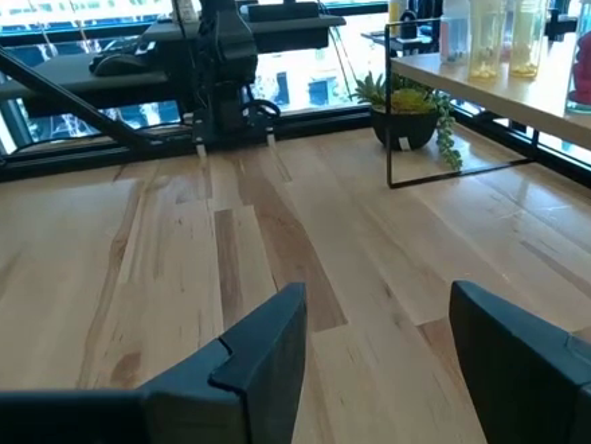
Operator: is the camera less than 0.3 meters away from the surface at (172,195)
Answer in JSON.
Robot: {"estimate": false}
Operator: What depth does the camera see the surface at (195,311) at? (in meters) Answer in JSON.
Robot: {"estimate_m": 0.350}
Operator: From the camera's point of view, which is nearer: the surface at (480,279) or the surface at (327,162)? Answer in JSON.
Robot: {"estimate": "surface at (480,279)"}
Operator: How far does the surface at (19,316) lie from the point of view of this shot? (in meters) Answer in JSON.
Robot: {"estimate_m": 0.370}
Operator: Give me the range from the camera to the surface at (118,92). (in meters) Answer in JSON.
Robot: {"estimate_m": 0.985}
